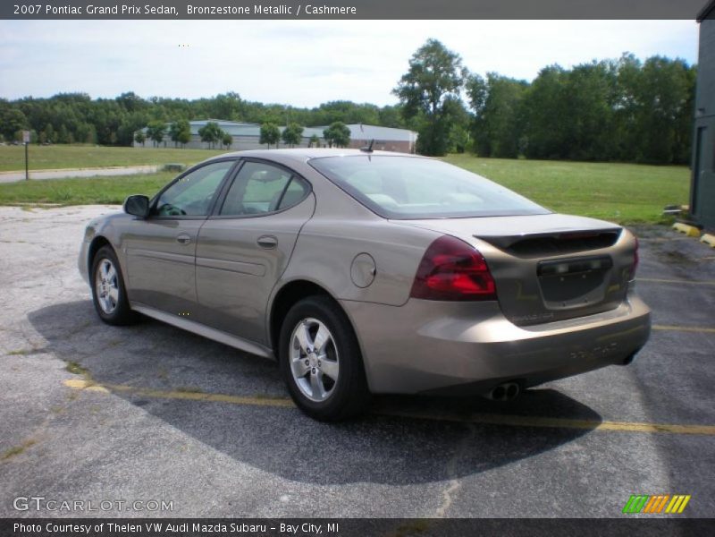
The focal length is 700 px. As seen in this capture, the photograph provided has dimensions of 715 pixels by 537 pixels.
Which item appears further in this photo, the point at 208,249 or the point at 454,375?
the point at 208,249

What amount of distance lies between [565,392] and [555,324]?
1.18 meters

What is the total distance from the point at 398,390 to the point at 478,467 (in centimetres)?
54

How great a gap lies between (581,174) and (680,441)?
169 ft

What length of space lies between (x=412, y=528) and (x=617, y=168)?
73842 mm

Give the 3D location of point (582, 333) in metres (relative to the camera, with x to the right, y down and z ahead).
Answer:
(1.15, 0.33, 3.55)

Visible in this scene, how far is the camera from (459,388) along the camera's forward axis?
3371 millimetres

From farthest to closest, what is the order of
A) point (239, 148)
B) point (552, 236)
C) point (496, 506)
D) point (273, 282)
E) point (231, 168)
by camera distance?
point (239, 148) → point (231, 168) → point (273, 282) → point (552, 236) → point (496, 506)

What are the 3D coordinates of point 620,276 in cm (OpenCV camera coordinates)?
(146, 4, 387)

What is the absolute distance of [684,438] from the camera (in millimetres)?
3746

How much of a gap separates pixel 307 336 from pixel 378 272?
0.69m

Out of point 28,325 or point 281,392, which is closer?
point 281,392

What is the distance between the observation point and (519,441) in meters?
3.71

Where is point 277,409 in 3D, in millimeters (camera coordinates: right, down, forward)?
(-480, 844, 4176)

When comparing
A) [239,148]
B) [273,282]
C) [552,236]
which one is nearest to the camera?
[552,236]

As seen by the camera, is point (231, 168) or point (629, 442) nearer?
point (629, 442)

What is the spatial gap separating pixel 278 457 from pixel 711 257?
31.2 ft

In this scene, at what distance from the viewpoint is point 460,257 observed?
10.9 ft

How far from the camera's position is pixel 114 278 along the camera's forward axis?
237 inches

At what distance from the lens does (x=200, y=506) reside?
2.99 m

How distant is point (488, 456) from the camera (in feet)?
11.5

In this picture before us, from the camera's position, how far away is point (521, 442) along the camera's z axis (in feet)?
12.1

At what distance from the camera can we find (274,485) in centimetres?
319
